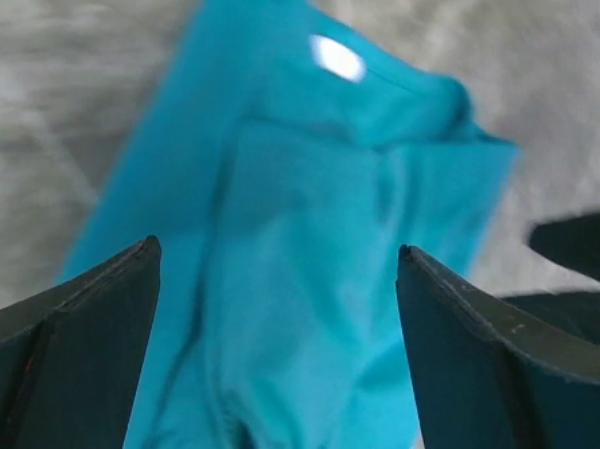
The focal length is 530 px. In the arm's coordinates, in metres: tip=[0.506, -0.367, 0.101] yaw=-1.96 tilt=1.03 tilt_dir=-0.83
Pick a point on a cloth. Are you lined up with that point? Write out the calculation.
Cloth: at (280, 175)
Where the gripper would land if lowered vertically: (190, 238)
Gap right in the image ≈ 0.038 m
Gap up in the image ≈ 0.024 m
Image right, in the arm's axes = (cos(yaw), sin(yaw)) = (cos(-1.96), sin(-1.96)) = (-0.379, -0.925)
Image up, in the arm's axes = (-sin(yaw), cos(yaw)) = (0.925, -0.379)
Move = gap right × image right + gap up × image up = 0.038 × (-0.379, -0.925) + 0.024 × (0.925, -0.379) = (0.008, -0.044) m
New position = tip + move = (0.506, -0.367) + (0.008, -0.044) = (0.514, -0.411) m
Distance to move = √(0.008² + (-0.044)²) = 0.045 m
Lined up (within 0.02 m)? 0.045 ≥ 0.02, so no
